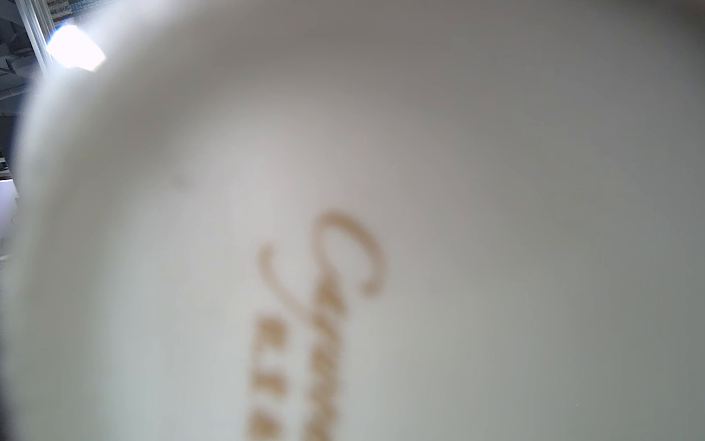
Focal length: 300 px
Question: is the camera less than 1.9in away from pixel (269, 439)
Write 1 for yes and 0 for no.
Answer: 0

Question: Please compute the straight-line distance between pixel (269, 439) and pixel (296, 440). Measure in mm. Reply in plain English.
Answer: From pixel (269, 439) to pixel (296, 440) it is 12mm.

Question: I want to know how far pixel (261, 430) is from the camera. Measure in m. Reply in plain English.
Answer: The distance between the lens and pixel (261, 430) is 0.075m.

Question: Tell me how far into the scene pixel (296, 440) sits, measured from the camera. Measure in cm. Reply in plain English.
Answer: The camera sees pixel (296, 440) at a depth of 8.0cm.

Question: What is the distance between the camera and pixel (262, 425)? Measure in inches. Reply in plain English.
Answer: Relative to the camera, pixel (262, 425) sits at a depth of 3.0in.

